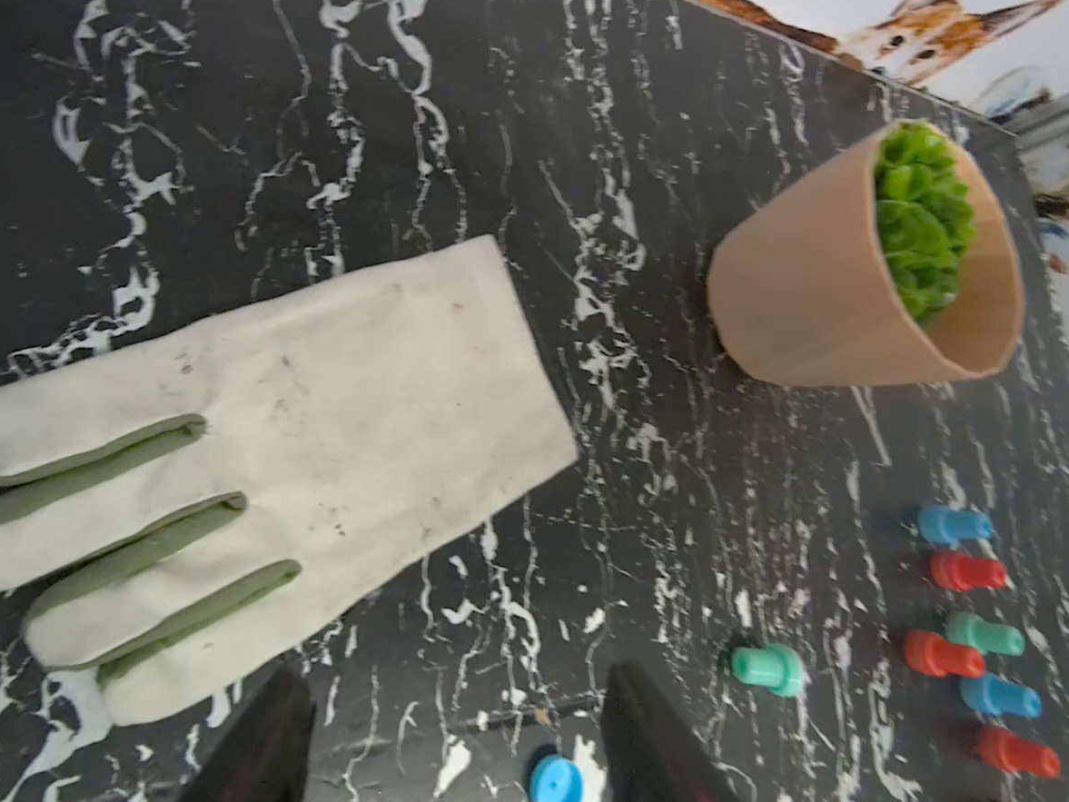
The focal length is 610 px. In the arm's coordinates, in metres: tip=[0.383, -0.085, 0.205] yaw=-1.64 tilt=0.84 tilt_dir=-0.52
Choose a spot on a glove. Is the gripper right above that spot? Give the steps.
Glove: at (250, 462)
Spot straight below the gripper: (272, 592)
Gap right in the image ≈ -0.014 m
Gap up in the image ≈ 0.050 m
Image right, in the arm's axes = (cos(yaw), sin(yaw)) = (cos(-1.64), sin(-1.64)) = (-0.069, -0.998)
Image up, in the arm's axes = (-sin(yaw), cos(yaw)) = (0.998, -0.069)
Move = gap right · image right + gap up · image up = -0.014 · (-0.069, -0.998) + 0.050 · (0.998, -0.069) = (0.051, 0.011) m
Goal = tip + move = (0.383, -0.085) + (0.051, 0.011) = (0.434, -0.074) m
Distance to move = √(0.051² + 0.011²) = 0.052 m
Lined up (within 0.02 m)? 0.052 ≥ 0.02, so no
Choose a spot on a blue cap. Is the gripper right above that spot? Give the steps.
Blue cap: at (559, 791)
Spot straight below the gripper: (272, 592)
Gap right in the image ≈ 0.145 m
Gap up in the image ≈ -0.093 m
Image right, in the arm's axes = (cos(yaw), sin(yaw)) = (cos(-1.64), sin(-1.64)) = (-0.069, -0.998)
Image up, in the arm's axes = (-sin(yaw), cos(yaw)) = (0.998, -0.069)
Move = gap right · image right + gap up · image up = 0.145 · (-0.069, -0.998) + (-0.093) · (0.998, -0.069) = (-0.103, -0.138) m
Goal = tip + move = (0.383, -0.085) + (-0.103, -0.138) = (0.280, -0.223) m
Distance to move = √((-0.103)² + (-0.138)²) = 0.172 m
Lined up (within 0.02 m)? 0.172 ≥ 0.02, so no
